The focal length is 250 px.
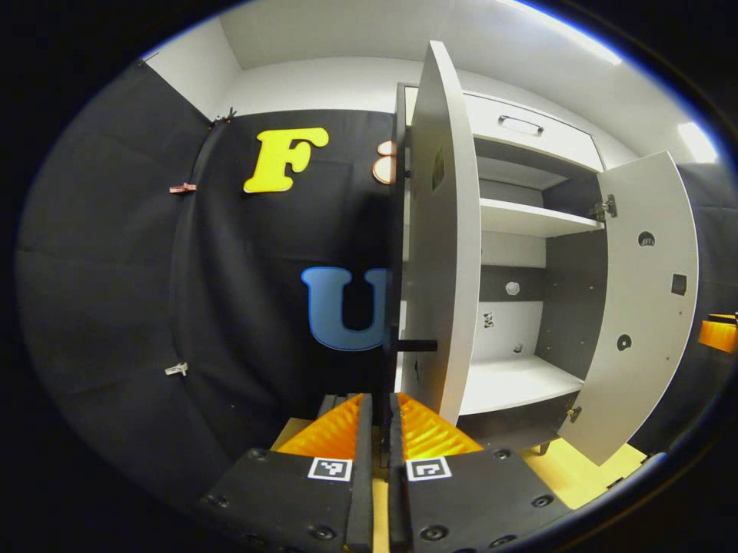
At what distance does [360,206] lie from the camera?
2.473 feet

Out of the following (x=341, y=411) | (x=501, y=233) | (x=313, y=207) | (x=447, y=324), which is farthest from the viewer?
(x=313, y=207)

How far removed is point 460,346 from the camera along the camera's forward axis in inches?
5.13

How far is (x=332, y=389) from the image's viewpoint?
752 mm

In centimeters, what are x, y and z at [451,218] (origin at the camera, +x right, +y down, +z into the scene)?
(5.1, -4.1, 14.4)

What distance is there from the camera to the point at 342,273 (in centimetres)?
75.2

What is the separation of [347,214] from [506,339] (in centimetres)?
65.4

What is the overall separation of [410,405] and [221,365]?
78.5 cm

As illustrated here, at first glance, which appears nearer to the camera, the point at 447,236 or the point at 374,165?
the point at 447,236

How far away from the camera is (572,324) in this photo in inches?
18.04

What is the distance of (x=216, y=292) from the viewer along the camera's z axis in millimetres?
670

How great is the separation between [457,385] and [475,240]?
100 millimetres

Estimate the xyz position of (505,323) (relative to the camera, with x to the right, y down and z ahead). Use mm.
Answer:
(390, 153, 616)

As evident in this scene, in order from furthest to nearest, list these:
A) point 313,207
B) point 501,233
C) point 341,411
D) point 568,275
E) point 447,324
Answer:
point 313,207
point 501,233
point 568,275
point 447,324
point 341,411

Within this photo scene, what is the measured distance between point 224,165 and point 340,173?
43.0 centimetres

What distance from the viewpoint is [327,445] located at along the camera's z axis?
7.8 cm

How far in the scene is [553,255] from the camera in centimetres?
56.1

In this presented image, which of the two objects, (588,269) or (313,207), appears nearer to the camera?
(588,269)

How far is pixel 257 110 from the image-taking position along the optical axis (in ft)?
2.42

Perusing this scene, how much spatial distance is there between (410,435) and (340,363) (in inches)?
28.40

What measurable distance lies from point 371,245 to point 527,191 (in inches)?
20.91

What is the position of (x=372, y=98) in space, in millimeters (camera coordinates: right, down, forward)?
(4, -841, 769)

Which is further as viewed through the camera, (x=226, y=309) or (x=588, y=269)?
(x=226, y=309)
